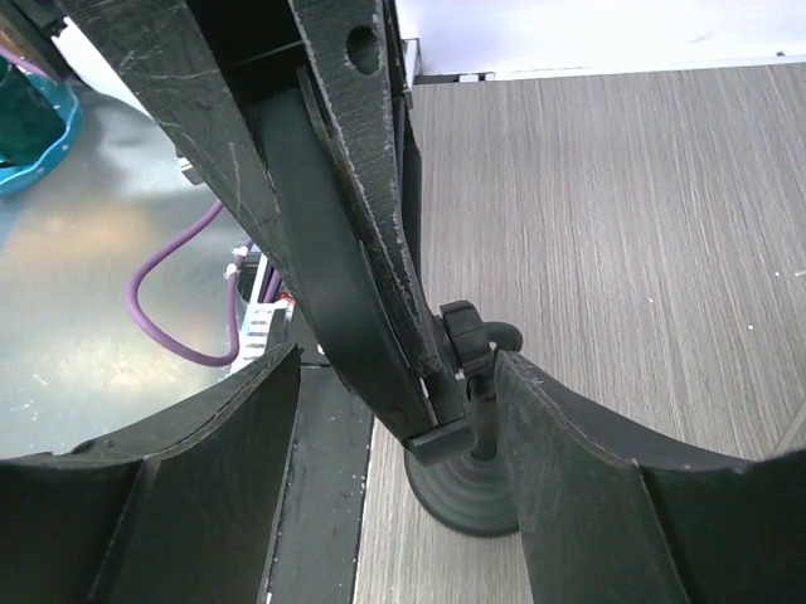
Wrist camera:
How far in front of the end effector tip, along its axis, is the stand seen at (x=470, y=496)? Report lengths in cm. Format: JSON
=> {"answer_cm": 3.3}
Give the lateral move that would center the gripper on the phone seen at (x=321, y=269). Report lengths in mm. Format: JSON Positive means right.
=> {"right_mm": -14}
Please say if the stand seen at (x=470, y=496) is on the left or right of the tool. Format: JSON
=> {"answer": "right"}
